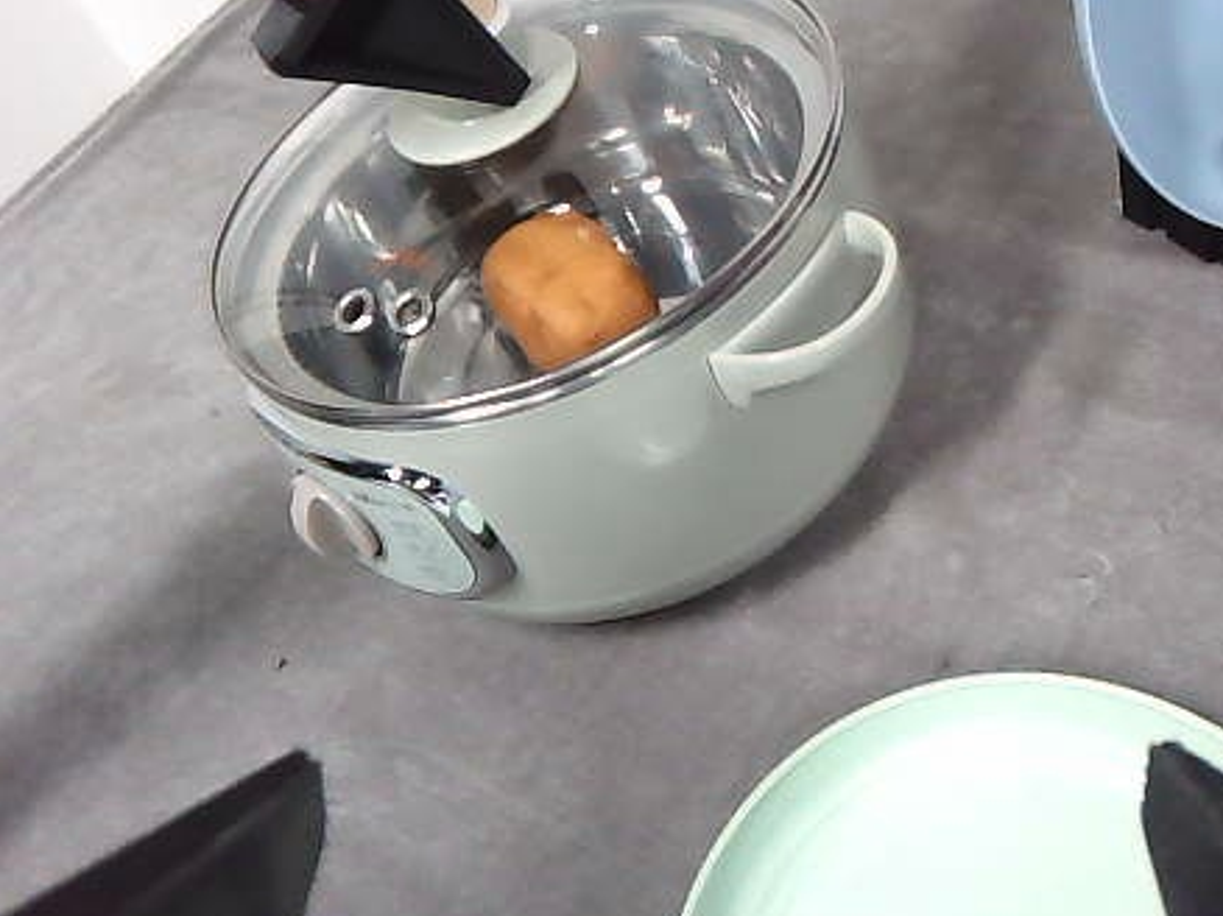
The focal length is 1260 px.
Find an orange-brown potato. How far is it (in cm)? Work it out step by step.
Location: (559, 280)
Edges: (504, 324), (618, 248)
Apparent size = √((618 − 504)² + (324 − 248)²) = 137 px
True size ≈ 5.4 cm
Depth = focal length × true size ÷ apparent size = 1260 × 5.4 ÷ 137 = 49.7 cm
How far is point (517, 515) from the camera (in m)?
0.412
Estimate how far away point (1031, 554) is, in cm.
45.4
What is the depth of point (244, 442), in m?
0.626
